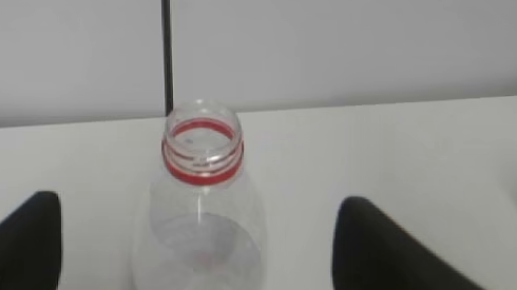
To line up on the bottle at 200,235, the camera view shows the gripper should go down.
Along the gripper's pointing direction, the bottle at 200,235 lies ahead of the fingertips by 71 millimeters.
